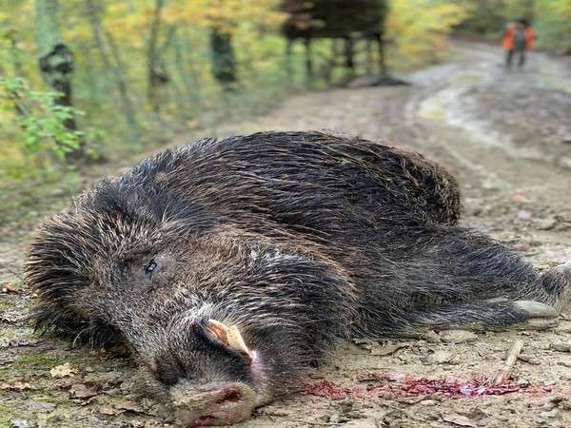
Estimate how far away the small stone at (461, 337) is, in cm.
347.3
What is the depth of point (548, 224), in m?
5.480
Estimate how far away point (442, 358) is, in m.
3.264
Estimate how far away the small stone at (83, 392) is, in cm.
302.1
